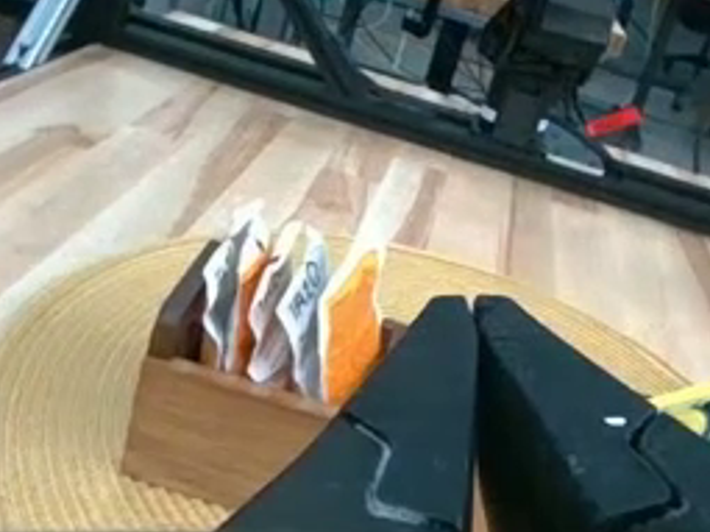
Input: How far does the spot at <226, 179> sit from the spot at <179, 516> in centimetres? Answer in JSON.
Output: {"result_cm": 30.0}
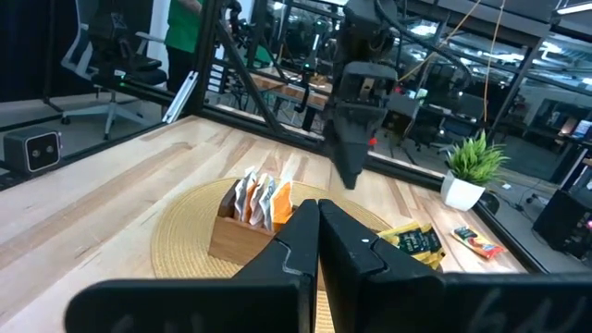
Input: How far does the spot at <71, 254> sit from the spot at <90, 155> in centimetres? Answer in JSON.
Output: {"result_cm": 21.8}
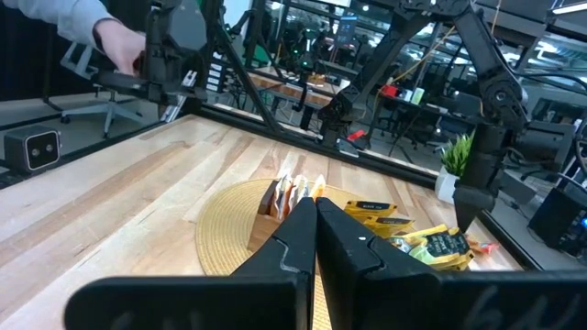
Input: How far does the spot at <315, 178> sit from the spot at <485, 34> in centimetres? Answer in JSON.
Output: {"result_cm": 39.1}
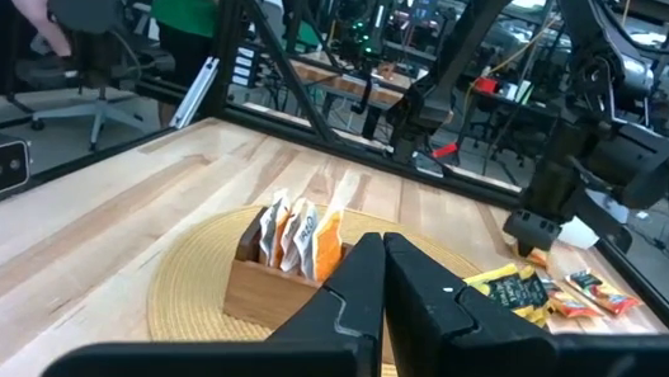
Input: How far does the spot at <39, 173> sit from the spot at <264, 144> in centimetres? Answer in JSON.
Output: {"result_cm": 34.2}
